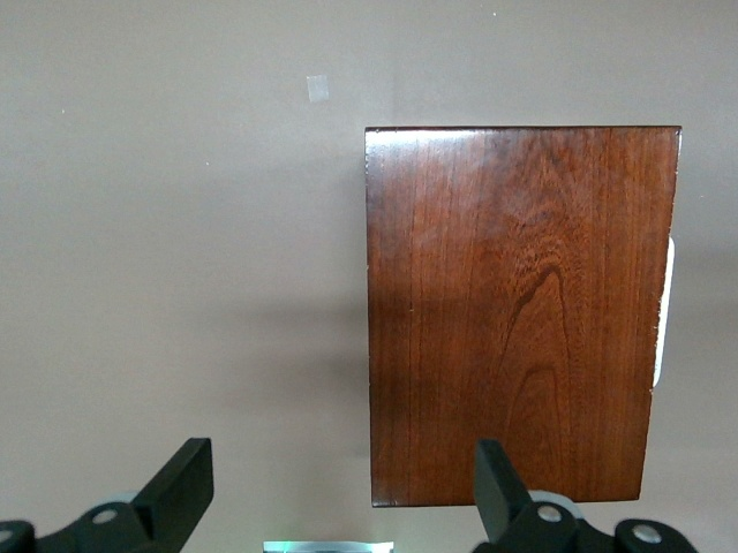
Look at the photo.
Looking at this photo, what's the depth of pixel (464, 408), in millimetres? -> I'd say 400 mm.
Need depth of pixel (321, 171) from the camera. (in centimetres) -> Estimated at 56.3 cm.
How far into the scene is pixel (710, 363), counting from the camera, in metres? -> I'd estimate 0.617 m.
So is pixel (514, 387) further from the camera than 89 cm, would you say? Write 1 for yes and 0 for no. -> 0
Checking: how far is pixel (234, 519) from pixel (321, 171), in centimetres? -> Around 51.7 cm, point to point.
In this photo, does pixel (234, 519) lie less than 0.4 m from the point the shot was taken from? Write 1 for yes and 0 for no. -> 0
